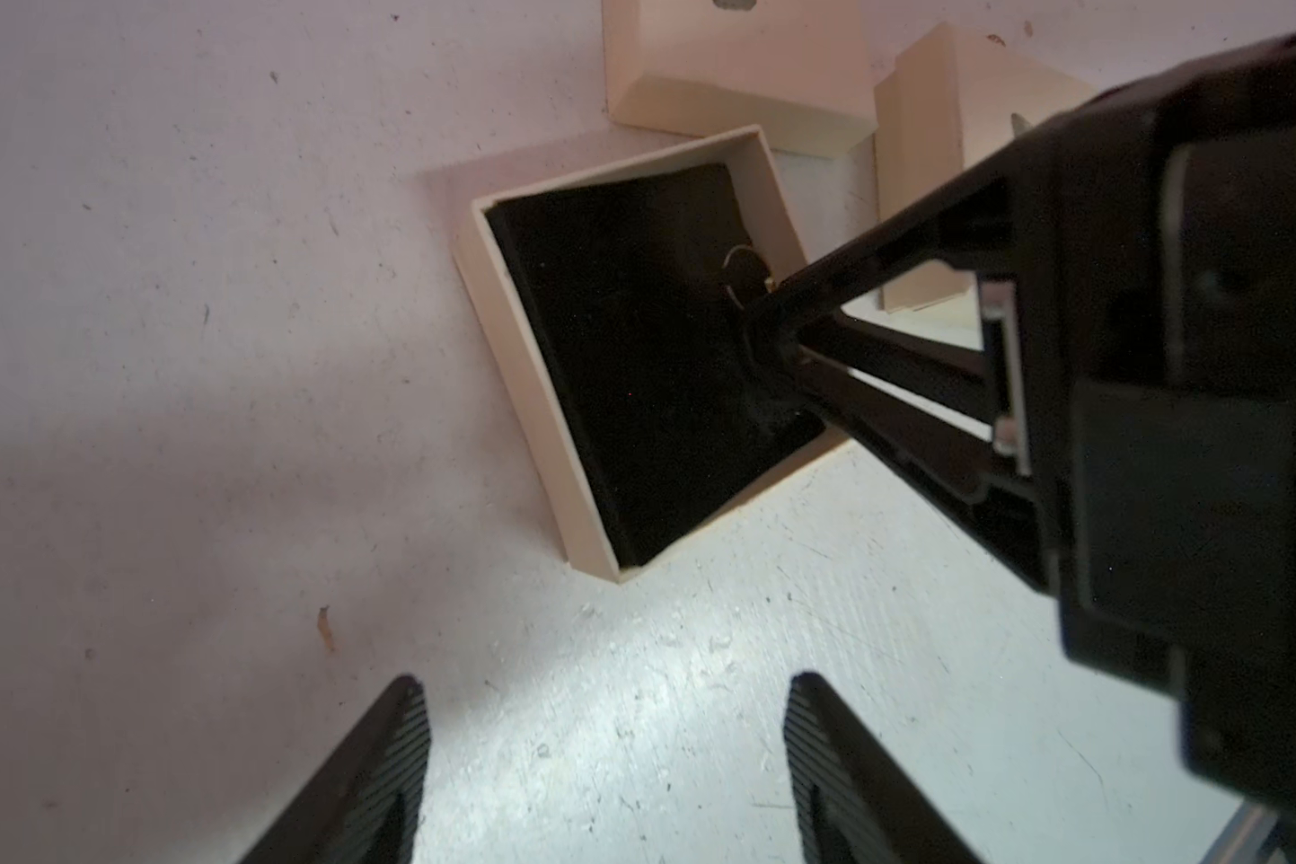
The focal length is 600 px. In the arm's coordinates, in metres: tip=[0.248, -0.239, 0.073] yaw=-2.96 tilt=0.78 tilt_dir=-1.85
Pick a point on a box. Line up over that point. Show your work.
Box: at (731, 44)
Where the gripper would land: (508, 639)
Offset right in the image ≈ 0.056 m
Offset up in the image ≈ 0.155 m
Image right, in the arm's axes = (cos(yaw), sin(yaw)) = (cos(-2.96), sin(-2.96)) = (-0.984, -0.181)
Image up, in the arm's axes = (-sin(yaw), cos(yaw)) = (0.181, -0.984)
Move = offset right * image right + offset up * image up = 0.056 * (-0.984, -0.181) + 0.155 * (0.181, -0.984) = (-0.027, -0.163) m
Goal = tip + move = (0.248, -0.239) + (-0.027, -0.163) = (0.221, -0.402) m
Distance to move = sqrt((-0.027)^2 + (-0.163)^2) = 0.165 m
Lined up before moving (within 0.02 m)? 0.165 >= 0.02, so no
